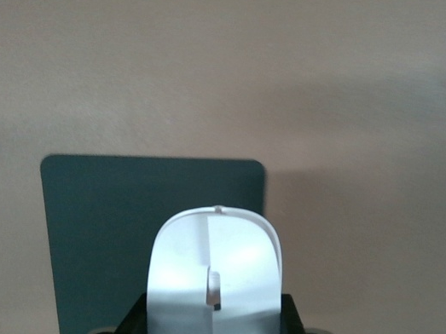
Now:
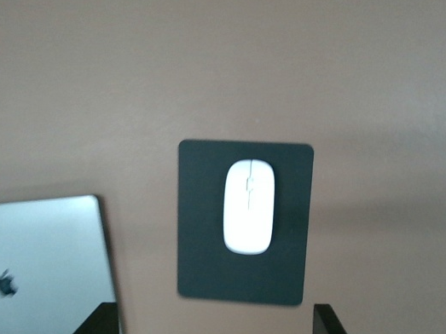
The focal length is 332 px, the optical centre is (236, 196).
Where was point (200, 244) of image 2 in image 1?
[96, 319]
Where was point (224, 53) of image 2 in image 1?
[106, 1]
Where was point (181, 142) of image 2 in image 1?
[44, 159]
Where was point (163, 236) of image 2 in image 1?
[35, 308]
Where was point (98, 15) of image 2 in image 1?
out of view
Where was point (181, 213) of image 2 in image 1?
[59, 273]
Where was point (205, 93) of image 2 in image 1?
[80, 75]
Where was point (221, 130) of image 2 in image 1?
[112, 140]
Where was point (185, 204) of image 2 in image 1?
[64, 260]
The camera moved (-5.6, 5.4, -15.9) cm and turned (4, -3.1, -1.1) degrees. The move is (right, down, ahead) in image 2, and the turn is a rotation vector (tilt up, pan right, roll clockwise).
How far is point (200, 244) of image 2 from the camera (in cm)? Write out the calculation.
Same point in image 1: (96, 319)
Lens distortion: small
With the camera's turn undone = (96, 319) rotated by (-4, 3.1, 1.1) degrees = (111, 341)
Parallax in y = 341 - 244 = 97 px
Pixels from centre = 341 - 196 = 145 px
Depth = (focal length · move down - pixels from centre · move ahead) / parallax = (332 · 5.4 - 145 · (-15.9)) / 97 = (1792.8 - (-2305.5)) / 97 = 4098.3 / 97 = 42.3 cm
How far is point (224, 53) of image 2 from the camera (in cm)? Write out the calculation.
Same point in image 1: (106, 1)
Lens distortion: small
With the camera's turn undone = (106, 1) rotated by (-4, 3.1, 1.1) degrees = (134, 32)
Parallax in x = 134 - 224 = -90 px
Pixels from centre = 134 - 236 = -102 px
Depth = (focal length · move right - pixels from centre · move ahead) / parallax = (332 · (-5.6) - (-102) · (-15.9)) / (-90) = (-1859.2 - 1621.8) / (-90) = -3481 / (-90) = 38.7 cm
